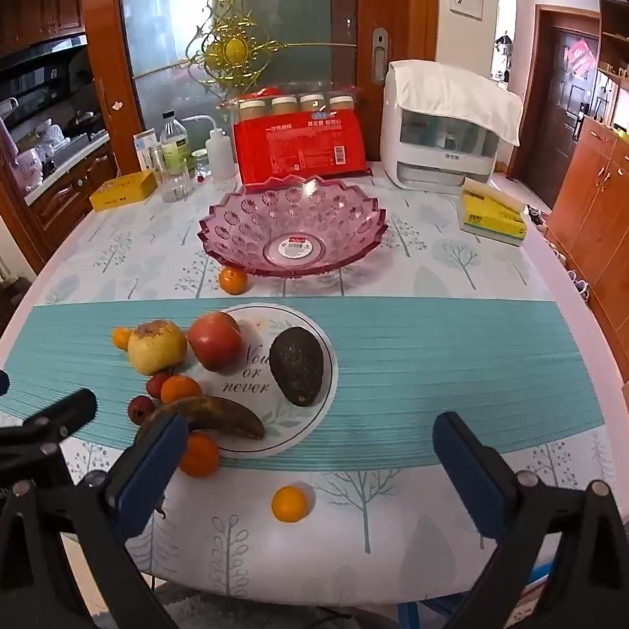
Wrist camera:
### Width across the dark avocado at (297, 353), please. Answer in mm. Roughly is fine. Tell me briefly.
55mm, roughly.

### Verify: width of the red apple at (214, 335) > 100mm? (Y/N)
N.

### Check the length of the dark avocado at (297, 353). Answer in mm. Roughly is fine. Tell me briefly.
80mm, roughly.

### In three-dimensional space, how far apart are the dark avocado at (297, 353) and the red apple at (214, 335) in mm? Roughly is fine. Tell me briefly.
About 90mm, straight-line.

